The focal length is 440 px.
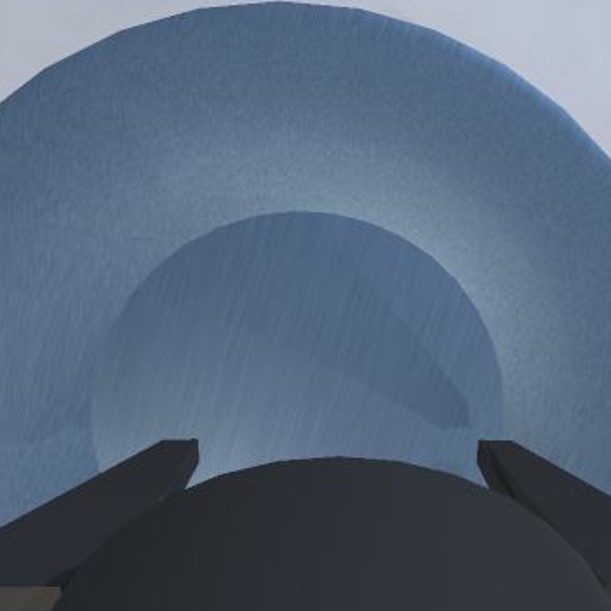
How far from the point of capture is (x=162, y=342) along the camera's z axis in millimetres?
117

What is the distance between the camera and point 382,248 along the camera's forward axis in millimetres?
112

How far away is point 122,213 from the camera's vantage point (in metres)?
0.108

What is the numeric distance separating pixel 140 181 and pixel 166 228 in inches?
0.47

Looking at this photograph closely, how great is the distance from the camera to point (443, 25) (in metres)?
0.109

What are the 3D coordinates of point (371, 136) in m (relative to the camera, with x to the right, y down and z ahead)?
(0.016, -0.040, 0.102)

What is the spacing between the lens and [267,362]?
11.7 centimetres

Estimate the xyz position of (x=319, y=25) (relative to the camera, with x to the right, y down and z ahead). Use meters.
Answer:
(0.003, -0.059, 0.092)

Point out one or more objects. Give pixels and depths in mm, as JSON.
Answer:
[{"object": "plate", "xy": [265, 277], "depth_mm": 114}]

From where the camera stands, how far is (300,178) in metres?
0.108

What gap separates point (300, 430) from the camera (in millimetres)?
118

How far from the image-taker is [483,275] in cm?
11.0
